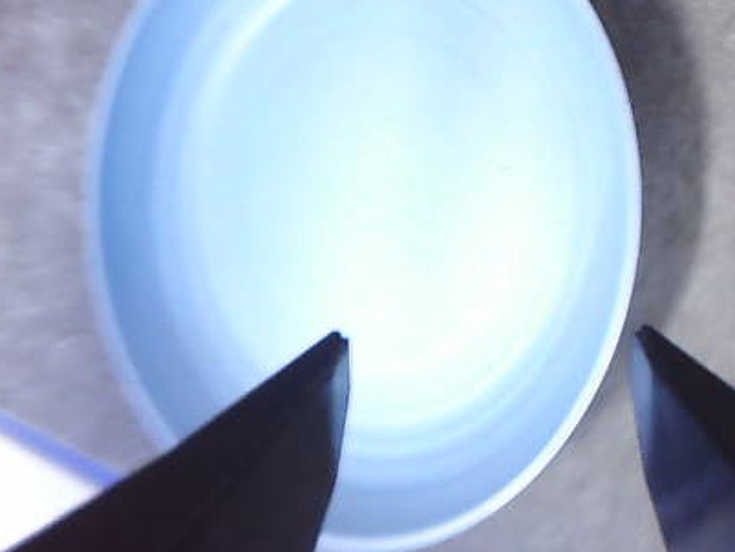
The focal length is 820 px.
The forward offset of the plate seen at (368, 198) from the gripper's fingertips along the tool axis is 5 in.
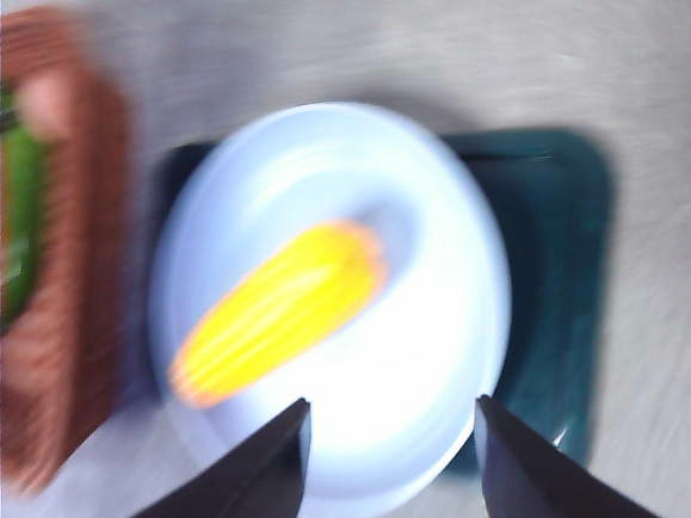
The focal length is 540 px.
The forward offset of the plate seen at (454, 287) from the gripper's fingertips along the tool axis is 5 in.
